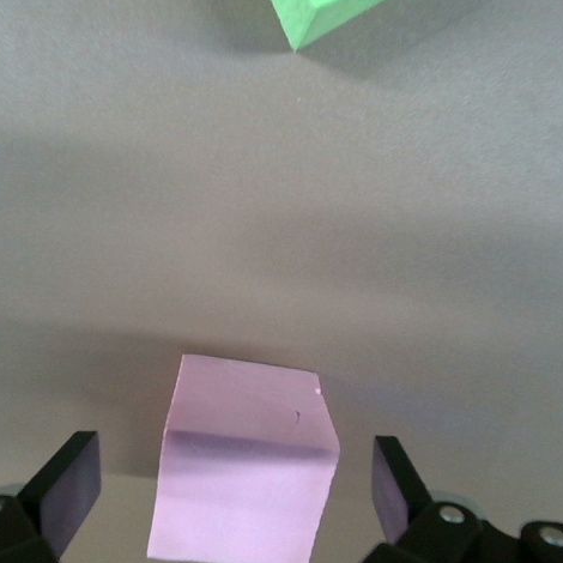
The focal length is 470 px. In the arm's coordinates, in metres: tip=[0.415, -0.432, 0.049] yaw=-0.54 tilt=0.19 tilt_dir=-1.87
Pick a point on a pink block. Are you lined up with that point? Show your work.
Pink block: pixel (250, 448)
Going straight down, the gripper lands at: (236, 458)
Gap right in the image ≈ 0.005 m
Gap up in the image ≈ 0.007 m
Image right, in the arm's axes = (cos(yaw), sin(yaw)) = (cos(-0.54), sin(-0.54)) = (0.858, -0.514)
Image up, in the arm's axes = (-sin(yaw), cos(yaw)) = (0.514, 0.858)
Move = gap right · image right + gap up · image up = 0.005 · (0.858, -0.514) + 0.007 · (0.514, 0.858) = (0.008, 0.003) m
New position = tip + move = (0.415, -0.432) + (0.008, 0.003) = (0.423, -0.429) m
Distance to move = √(0.008² + 0.003²) = 0.009 m
Lined up (within 0.02 m)? 0.009 < 0.02, so yes
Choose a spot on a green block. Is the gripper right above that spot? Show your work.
Green block: pixel (308, 13)
Going straight down, the gripper lands at: (236, 458)
Gap right in the image ≈ 0.026 m
Gap up in the image ≈ 0.143 m
Image right, in the arm's axes = (cos(yaw), sin(yaw)) = (cos(-0.54), sin(-0.54)) = (0.858, -0.514)
Image up, in the arm's axes = (-sin(yaw), cos(yaw)) = (0.514, 0.858)
Move = gap right · image right + gap up · image up = 0.026 · (0.858, -0.514) + 0.143 · (0.514, 0.858) = (0.096, 0.109) m
New position = tip + move = (0.415, -0.432) + (0.096, 0.109) = (0.511, -0.323) m
Distance to move = √(0.096² + 0.109²) = 0.145 m
Lined up (within 0.02 m)? 0.145 ≥ 0.02, so no
